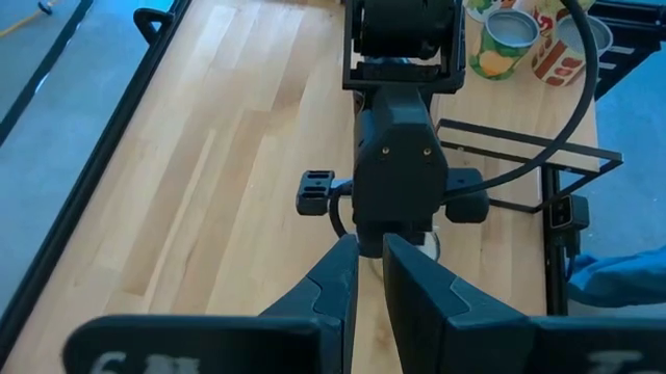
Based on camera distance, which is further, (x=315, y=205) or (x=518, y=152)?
(x=518, y=152)

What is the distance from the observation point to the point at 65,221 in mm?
507

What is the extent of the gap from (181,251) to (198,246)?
25mm

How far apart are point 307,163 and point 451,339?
20.35 inches

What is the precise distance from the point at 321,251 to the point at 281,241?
6.2cm

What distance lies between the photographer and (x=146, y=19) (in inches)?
25.93

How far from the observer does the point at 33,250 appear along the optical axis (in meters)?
1.344

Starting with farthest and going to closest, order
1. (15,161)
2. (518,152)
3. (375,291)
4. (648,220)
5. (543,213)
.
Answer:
(15,161) → (648,220) → (543,213) → (375,291) → (518,152)

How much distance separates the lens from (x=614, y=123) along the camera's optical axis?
1.621 metres

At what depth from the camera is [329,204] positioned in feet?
1.084

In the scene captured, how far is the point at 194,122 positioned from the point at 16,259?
1.325 metres

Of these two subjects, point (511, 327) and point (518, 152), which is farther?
point (518, 152)

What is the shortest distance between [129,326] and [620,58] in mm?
961

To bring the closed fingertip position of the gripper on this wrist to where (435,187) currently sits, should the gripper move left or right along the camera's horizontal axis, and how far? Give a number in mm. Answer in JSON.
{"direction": "right", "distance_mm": 54}

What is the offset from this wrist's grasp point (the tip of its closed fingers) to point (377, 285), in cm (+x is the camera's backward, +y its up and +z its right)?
(-37.8, -11.8, 4.9)

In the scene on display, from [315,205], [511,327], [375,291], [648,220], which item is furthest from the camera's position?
[648,220]

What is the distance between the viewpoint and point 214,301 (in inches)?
18.81

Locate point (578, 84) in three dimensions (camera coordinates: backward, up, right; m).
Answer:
(-0.443, 0.141, 0.322)

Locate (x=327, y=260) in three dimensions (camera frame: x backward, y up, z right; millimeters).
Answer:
(-84, -17, -2)

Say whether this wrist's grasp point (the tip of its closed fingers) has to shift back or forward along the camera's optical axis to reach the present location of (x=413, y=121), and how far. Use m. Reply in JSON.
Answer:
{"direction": "forward", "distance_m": 0.082}

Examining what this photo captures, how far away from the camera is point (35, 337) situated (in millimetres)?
458

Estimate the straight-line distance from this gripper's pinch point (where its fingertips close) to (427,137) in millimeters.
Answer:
107

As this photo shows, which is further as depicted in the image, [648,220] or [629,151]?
[629,151]

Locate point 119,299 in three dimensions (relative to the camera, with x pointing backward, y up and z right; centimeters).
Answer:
(-47.8, -15.7, -31.1)

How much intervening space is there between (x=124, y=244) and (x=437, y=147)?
0.503 metres

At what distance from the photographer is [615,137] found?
5.196 feet

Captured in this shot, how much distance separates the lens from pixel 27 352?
0.450 meters
